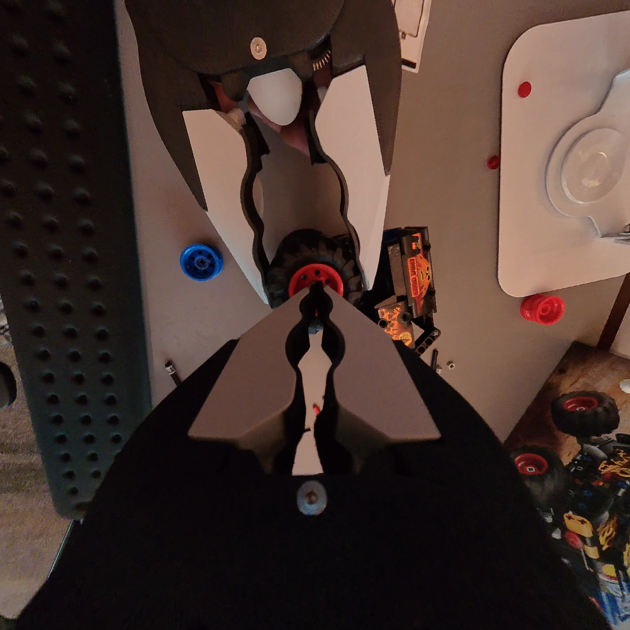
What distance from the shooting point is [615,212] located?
26.1 centimetres

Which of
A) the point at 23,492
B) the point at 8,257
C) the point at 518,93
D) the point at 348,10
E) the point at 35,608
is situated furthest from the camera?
the point at 23,492

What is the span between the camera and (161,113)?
0.11m

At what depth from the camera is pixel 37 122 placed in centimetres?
18.1

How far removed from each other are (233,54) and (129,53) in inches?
6.57

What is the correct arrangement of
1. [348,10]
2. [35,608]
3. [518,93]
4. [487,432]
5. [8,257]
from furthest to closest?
1. [518,93]
2. [8,257]
3. [348,10]
4. [487,432]
5. [35,608]

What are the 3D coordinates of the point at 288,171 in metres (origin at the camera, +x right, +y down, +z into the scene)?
(-0.023, -0.122, 0.225)

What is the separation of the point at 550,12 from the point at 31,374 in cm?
52.6

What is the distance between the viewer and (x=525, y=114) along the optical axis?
23.0cm

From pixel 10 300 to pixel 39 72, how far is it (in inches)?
6.44

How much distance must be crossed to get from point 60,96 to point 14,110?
0.104 feet

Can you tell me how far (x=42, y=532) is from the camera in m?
1.16

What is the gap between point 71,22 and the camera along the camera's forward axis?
0.17 meters

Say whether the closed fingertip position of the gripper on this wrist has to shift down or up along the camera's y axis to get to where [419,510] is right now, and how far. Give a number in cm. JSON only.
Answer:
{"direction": "down", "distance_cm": 5.0}

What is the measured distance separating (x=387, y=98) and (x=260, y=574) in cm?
14.8

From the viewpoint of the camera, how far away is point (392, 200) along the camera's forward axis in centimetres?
24.2

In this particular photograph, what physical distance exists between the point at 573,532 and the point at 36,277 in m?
0.52

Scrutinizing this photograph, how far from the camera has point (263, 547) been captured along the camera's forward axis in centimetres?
4.3

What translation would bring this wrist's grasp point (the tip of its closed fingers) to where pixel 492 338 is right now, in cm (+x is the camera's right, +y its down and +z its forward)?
(19.7, 4.1, 14.2)

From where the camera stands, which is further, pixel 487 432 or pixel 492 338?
pixel 492 338

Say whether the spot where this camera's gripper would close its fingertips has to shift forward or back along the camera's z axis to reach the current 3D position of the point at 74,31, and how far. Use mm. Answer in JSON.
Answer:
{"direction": "forward", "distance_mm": 19}

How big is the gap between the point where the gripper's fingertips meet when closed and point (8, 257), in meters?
0.24

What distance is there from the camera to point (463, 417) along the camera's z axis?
69 mm

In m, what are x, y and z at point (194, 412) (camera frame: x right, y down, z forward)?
(-0.031, 0.025, 0.069)

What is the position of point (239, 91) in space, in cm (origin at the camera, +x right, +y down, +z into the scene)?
(-3.1, -9.2, 10.9)

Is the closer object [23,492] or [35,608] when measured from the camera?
[35,608]

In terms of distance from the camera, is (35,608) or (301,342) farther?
(301,342)
